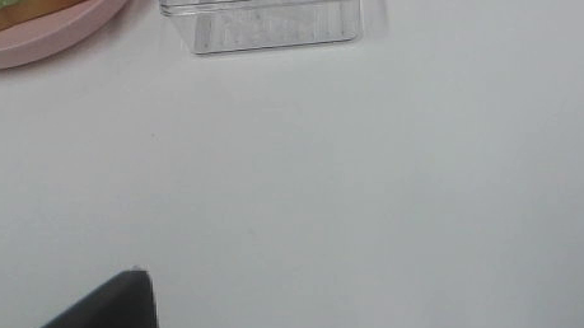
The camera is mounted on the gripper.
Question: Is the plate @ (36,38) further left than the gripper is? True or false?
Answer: true

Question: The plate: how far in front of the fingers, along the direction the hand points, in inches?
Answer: approximately 13.0 inches

